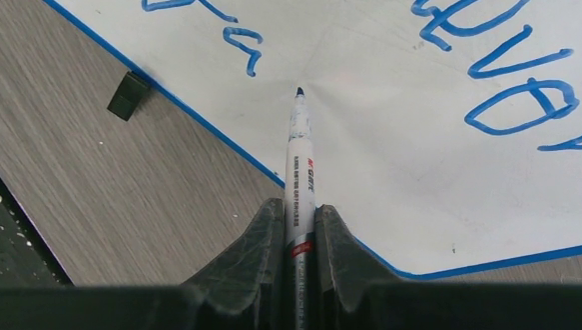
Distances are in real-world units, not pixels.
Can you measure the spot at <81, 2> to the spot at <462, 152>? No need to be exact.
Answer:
0.20 meters
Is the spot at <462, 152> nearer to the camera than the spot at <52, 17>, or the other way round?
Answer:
the spot at <462, 152>
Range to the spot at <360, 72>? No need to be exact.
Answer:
0.18 meters
